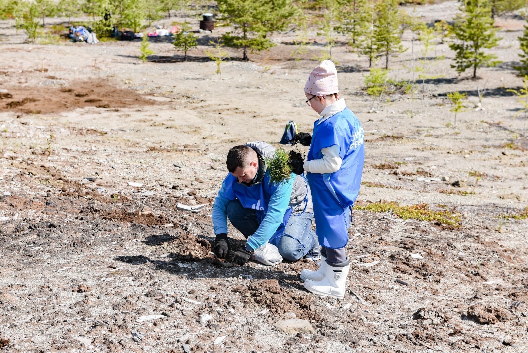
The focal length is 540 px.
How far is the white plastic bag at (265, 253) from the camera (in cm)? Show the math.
Opposite edges: (256, 249), (282, 261)
Physical size ≈ 24.3 cm
Size in the image = sqrt((282 - 256)^2 + (261 - 249)^2) = 29 px
Distance = focal length * physical size / size in the image = 540 * 24.3 / 29 = 452.5 cm
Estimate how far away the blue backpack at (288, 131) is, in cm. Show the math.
Opposite edges: (292, 120), (283, 144)
Physical size ≈ 22.3 cm
Size in the image = sqrt((292 - 283)^2 + (144 - 120)^2) = 26 px
Distance = focal length * physical size / size in the image = 540 * 22.3 / 26 = 463.2 cm
